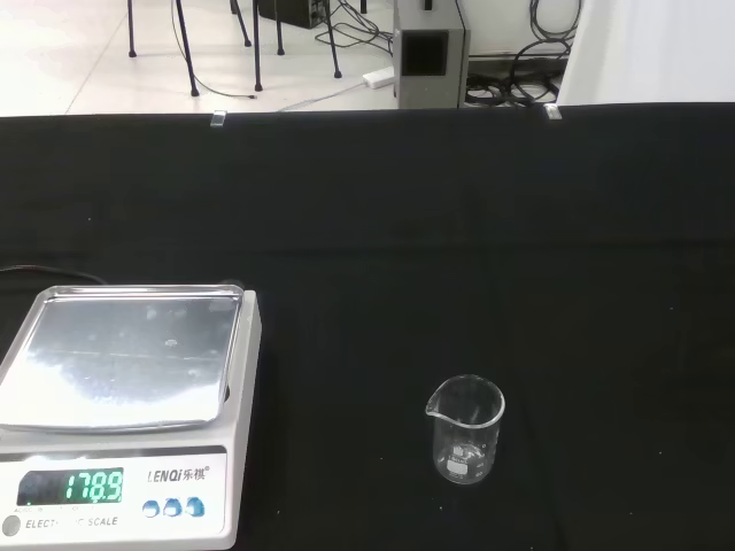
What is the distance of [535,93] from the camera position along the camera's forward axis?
2.551 m

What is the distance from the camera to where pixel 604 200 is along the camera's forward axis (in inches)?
34.46

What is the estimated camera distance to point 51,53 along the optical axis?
296.0 centimetres

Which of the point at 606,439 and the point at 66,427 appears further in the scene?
the point at 606,439

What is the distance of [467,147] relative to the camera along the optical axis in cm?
97.1

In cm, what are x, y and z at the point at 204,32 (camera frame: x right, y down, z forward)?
(-73.2, -108.0, 312.2)

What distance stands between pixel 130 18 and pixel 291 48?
29.01 inches

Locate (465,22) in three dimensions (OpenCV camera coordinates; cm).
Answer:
(29.1, -78.3, 217.0)

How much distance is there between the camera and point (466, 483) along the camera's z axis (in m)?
0.566

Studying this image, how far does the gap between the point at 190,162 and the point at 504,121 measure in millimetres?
452

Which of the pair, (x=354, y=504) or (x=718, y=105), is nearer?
(x=354, y=504)

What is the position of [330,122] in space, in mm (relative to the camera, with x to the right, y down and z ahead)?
(-59, -226, 1027)

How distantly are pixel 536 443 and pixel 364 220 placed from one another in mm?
353

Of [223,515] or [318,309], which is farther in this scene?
[318,309]

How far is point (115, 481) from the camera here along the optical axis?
519mm

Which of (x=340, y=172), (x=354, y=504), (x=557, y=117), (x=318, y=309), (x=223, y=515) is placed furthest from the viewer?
(x=557, y=117)

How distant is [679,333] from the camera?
0.698 m

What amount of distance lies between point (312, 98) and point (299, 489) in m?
2.253

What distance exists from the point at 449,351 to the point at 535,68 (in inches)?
84.98

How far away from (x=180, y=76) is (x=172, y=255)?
221.4 cm

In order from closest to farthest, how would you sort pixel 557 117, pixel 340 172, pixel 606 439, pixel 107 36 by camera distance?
1. pixel 606 439
2. pixel 340 172
3. pixel 557 117
4. pixel 107 36

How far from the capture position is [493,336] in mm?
693

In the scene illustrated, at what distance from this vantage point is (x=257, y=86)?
2705 mm
